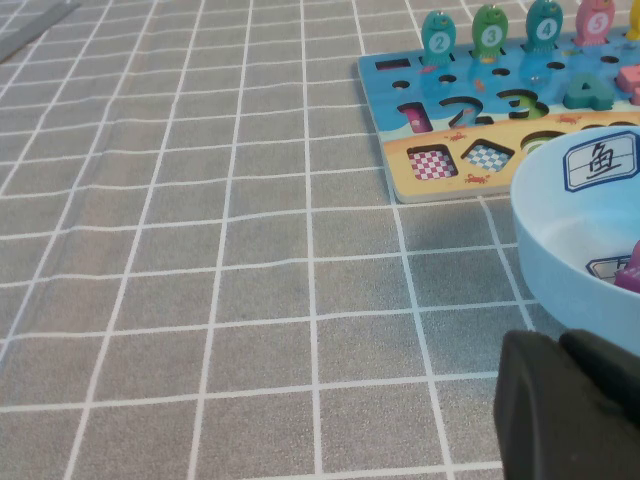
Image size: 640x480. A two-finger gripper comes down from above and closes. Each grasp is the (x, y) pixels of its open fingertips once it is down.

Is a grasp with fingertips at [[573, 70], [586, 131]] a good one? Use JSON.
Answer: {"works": true}

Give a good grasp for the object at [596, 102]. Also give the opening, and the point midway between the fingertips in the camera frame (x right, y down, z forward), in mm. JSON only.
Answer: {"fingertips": [[547, 95], [630, 102]], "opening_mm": 50, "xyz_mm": [172, -95, 396]}

